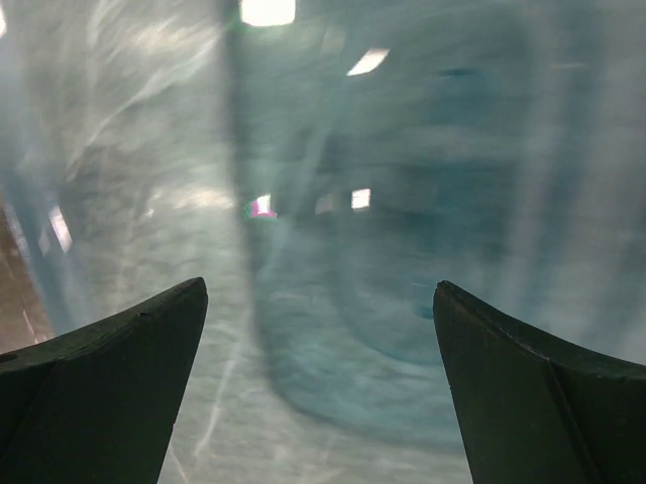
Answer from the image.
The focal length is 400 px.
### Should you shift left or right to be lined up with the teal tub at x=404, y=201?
It's right for the teal tub at x=404, y=201.

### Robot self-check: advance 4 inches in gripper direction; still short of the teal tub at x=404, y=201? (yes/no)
no

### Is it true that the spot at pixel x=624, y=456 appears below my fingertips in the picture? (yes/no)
Yes.

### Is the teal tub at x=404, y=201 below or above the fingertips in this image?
In the image, the teal tub at x=404, y=201 is above the fingertips.

